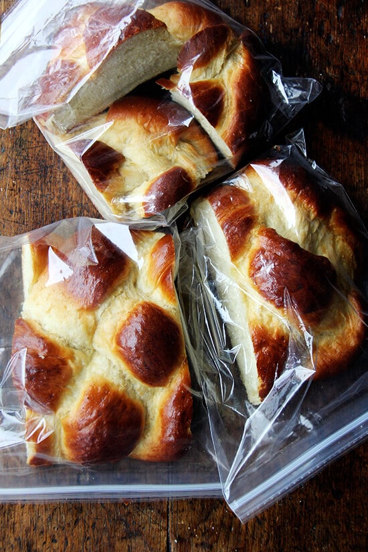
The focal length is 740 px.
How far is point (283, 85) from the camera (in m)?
0.681
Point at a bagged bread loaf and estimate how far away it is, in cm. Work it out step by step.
Pixel: (102, 347)
Opposite edges: (94, 225), (108, 460)
Apparent size = √((108 − 94)² + (460 − 225)²) = 235 px
Actual size ≈ 19.5 cm
Depth = focal length × actual size ÷ apparent size = 740 × 19.5 ÷ 235 = 61.4 cm
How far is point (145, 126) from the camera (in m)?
0.643
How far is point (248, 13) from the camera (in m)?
0.715
